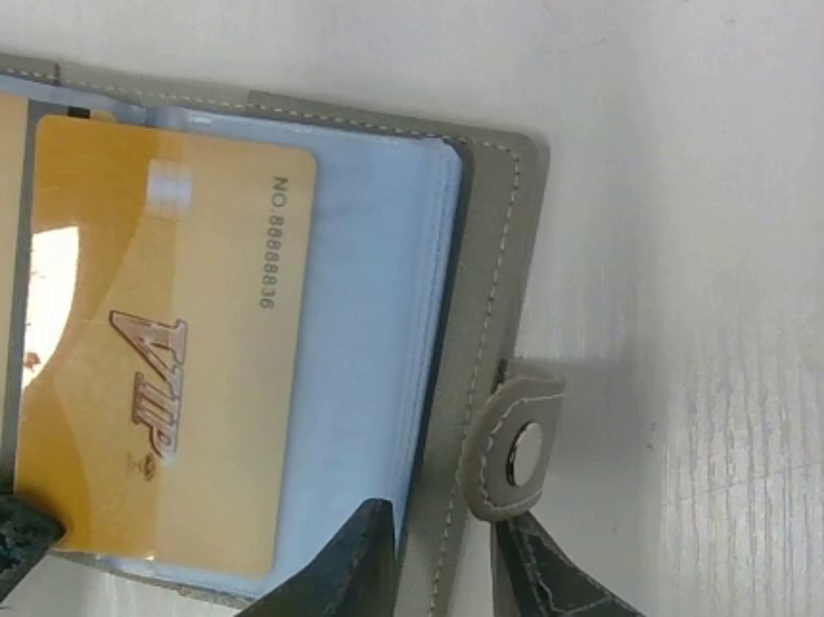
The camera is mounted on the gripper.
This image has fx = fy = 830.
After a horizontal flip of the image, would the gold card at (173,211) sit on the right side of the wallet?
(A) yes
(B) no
(A)
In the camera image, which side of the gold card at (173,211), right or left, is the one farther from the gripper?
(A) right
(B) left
(B)
